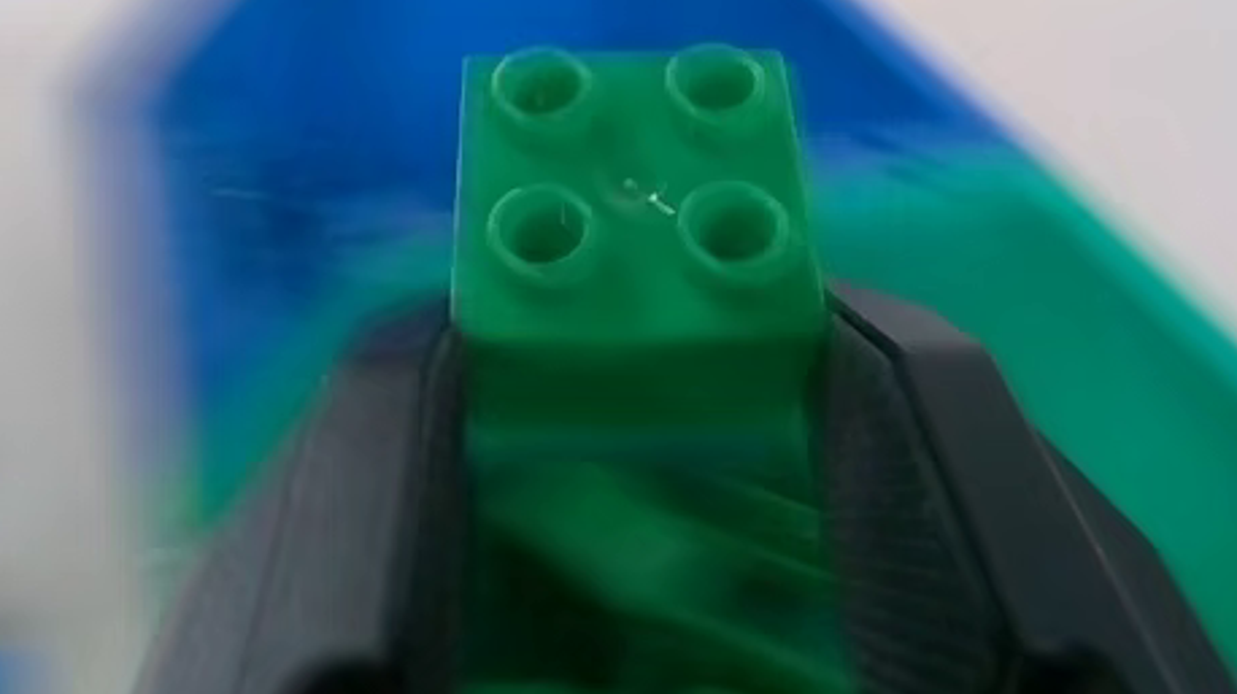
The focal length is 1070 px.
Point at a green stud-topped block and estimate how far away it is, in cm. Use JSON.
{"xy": [636, 274], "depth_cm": 8.8}
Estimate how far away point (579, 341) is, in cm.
8.5
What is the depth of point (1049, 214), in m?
0.214
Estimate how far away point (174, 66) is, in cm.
25.0
